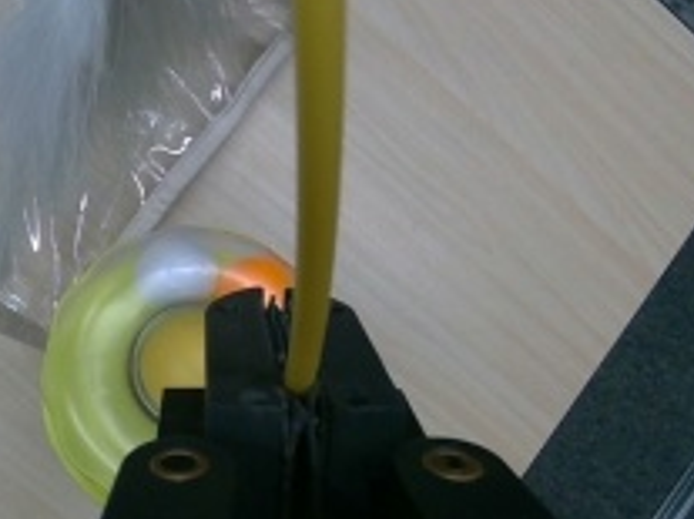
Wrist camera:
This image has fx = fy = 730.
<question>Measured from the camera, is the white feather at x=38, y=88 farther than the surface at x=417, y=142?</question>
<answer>nope</answer>
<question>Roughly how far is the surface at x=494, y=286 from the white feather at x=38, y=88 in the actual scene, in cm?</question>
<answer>25.2 cm</answer>
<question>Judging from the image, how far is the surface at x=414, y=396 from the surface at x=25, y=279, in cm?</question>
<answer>20.3 cm</answer>
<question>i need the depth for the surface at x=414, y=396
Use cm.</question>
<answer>38.3 cm</answer>
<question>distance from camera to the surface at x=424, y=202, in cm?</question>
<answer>39.5 cm</answer>
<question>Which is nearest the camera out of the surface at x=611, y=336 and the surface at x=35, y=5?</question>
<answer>the surface at x=35, y=5</answer>
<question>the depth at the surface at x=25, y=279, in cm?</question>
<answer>32.4 cm</answer>
